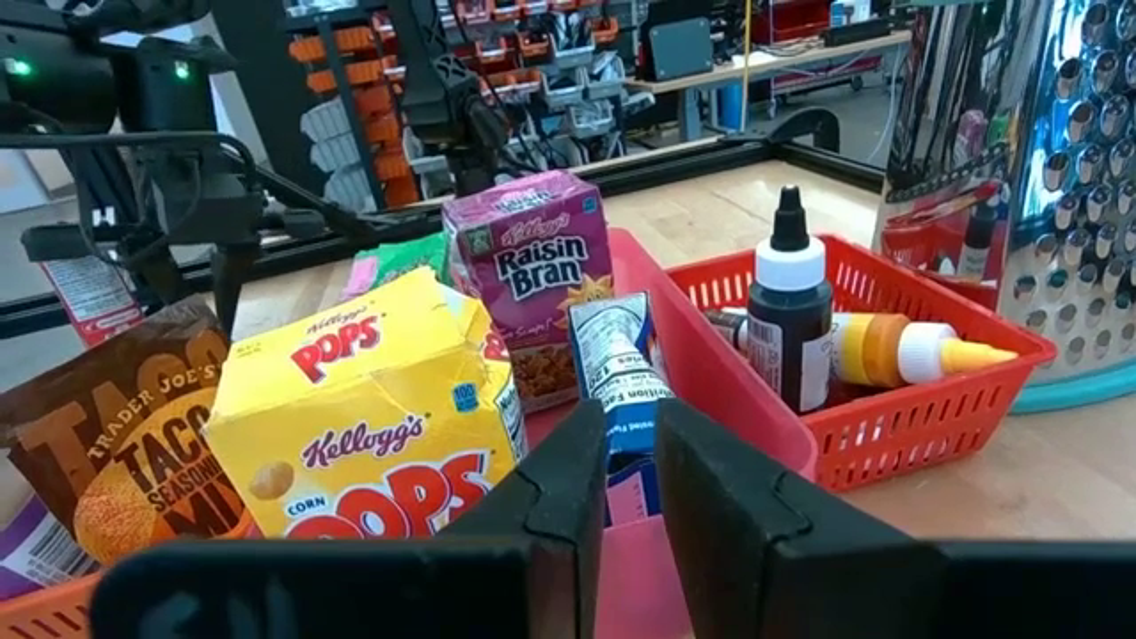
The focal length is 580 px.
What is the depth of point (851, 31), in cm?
218.6
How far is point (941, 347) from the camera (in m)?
0.23
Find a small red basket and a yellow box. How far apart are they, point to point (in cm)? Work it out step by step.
Small red basket: pixel (897, 432), depth ≈ 22.3 cm
Yellow box: pixel (364, 432), depth ≈ 13.6 cm
Difference across the image ≈ 17.8 cm
Depth difference = 22.3 - 13.6 = 8.7 cm
Straight-line distance = sqrt(difference across the image^2 + depth difference^2) = sqrt(17.8^2 + 8.7^2) = 19.8 cm
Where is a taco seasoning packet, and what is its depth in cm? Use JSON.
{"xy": [103, 419], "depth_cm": 17.9}
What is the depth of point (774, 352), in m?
0.24
